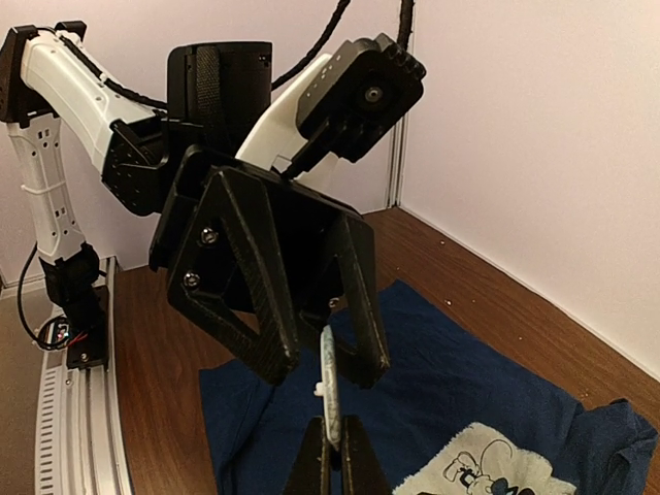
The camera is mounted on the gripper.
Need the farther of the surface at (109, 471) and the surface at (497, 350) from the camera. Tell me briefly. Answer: the surface at (497, 350)
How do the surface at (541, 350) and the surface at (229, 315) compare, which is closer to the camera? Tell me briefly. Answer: The surface at (229, 315) is closer.
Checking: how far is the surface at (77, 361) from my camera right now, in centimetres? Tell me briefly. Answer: The depth is 39.0 centimeters.
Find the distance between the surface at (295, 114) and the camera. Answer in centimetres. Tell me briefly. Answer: I'd say 14.8 centimeters.
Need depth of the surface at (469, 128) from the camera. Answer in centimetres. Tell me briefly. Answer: The camera is 68.8 centimeters from the surface at (469, 128).
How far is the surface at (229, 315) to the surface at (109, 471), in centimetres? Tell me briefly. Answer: Straight line: 34.0 centimeters.
